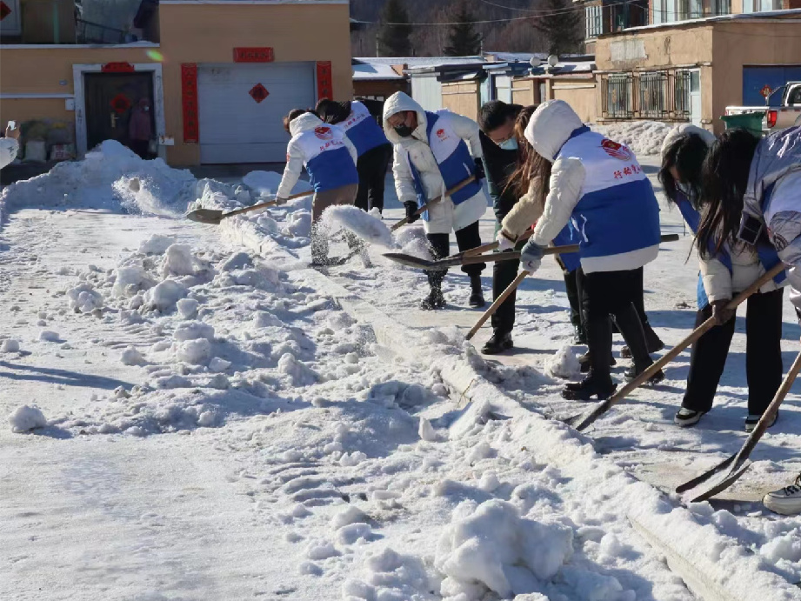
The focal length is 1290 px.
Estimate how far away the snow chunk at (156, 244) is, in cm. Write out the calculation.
Endpoints: (139, 243), (175, 242)
Physical span ≈ 33.9 cm
Span in the image = sqrt((175 - 139)^2 + (243 - 242)^2) = 36 px
Depth = focal length * physical span / span in the image = 1290 * 33.9 / 36 = 1214.8 cm
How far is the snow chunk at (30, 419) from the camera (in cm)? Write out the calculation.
Endpoints: (8, 419), (46, 419)
Physical span ≈ 18.3 cm
Span in the image = 46 - 8 = 38 px
Depth = focal length * physical span / span in the image = 1290 * 18.3 / 38 = 621.2 cm
